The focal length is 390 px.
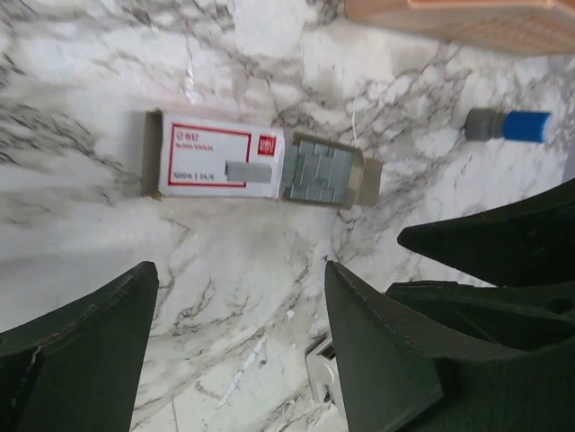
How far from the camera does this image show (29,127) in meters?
0.139

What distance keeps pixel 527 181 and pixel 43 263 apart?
0.594m

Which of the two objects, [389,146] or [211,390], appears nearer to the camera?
[211,390]

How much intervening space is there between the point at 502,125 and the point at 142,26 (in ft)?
1.076

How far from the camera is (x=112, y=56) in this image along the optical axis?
0.155 m

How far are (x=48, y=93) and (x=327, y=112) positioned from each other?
160 millimetres

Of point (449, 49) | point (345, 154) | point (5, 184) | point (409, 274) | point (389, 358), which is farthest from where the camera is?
point (409, 274)

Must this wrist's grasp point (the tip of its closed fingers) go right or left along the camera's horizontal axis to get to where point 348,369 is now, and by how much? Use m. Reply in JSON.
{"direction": "right", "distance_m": 0.036}

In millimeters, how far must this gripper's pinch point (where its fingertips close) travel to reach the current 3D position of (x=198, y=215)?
63

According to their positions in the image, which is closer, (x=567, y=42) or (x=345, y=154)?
(x=345, y=154)

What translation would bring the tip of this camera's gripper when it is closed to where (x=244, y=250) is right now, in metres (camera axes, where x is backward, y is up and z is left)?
(-0.079, 0.000, 0.007)

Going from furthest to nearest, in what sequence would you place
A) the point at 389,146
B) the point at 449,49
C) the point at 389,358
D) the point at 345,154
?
the point at 449,49, the point at 389,146, the point at 345,154, the point at 389,358

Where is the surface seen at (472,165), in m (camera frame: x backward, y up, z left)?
(-0.418, 0.053, -0.191)

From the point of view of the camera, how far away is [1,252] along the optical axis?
141 millimetres

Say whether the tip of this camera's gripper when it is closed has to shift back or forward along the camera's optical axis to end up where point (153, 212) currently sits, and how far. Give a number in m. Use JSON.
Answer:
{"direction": "forward", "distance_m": 0.034}

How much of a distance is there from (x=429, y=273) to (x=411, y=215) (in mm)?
83

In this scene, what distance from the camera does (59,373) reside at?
0.070 meters

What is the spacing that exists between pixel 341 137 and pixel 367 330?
0.189m

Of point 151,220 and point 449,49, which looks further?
point 449,49

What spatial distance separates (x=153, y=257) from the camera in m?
0.187

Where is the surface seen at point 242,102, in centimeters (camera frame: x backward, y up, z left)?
(-20.3, 5.9, 2.4)

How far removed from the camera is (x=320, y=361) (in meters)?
0.283

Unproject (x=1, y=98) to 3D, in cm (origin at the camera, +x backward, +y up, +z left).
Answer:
(-13.1, 4.2, 10.2)

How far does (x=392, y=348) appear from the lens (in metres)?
0.078

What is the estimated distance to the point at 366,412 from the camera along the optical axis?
0.315ft

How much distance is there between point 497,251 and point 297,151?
0.129 m

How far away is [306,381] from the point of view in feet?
0.986
